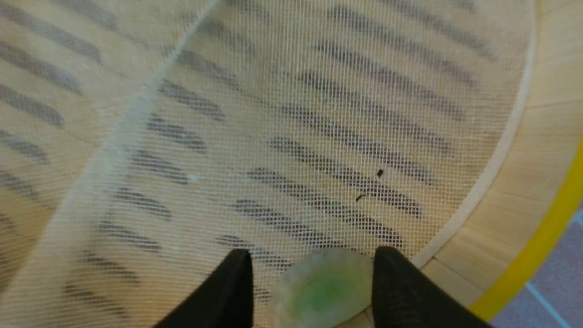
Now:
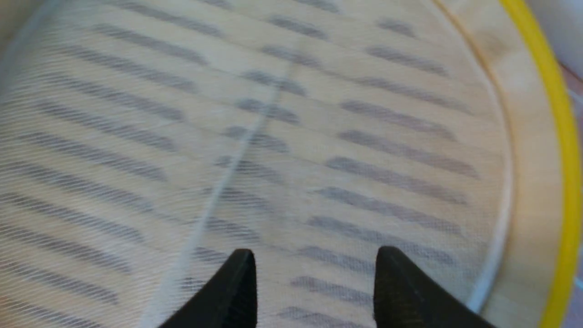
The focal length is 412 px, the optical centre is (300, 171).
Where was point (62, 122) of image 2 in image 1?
out of view
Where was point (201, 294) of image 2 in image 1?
on the gripper
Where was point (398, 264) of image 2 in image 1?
on the gripper
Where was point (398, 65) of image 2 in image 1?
out of view
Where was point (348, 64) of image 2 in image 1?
out of view
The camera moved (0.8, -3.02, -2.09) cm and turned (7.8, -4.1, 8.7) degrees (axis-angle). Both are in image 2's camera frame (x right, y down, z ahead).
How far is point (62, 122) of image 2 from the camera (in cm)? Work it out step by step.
Same point in image 1: out of view, so can't triangulate
Depth: about 19.1 cm
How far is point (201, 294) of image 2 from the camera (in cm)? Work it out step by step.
Same point in image 1: it moves with the camera, so can't triangulate
Depth: about 9.0 cm
